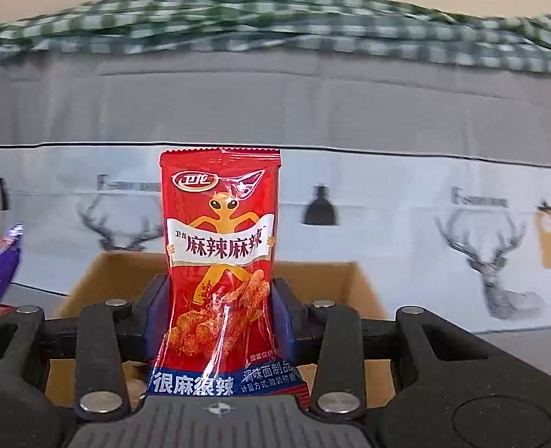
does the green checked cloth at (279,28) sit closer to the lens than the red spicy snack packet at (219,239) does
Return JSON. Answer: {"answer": false}
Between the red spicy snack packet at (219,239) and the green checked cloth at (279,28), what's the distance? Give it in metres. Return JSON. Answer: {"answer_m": 0.597}
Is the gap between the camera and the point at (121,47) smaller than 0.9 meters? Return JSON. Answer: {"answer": true}
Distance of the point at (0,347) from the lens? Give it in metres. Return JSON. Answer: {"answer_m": 0.071}
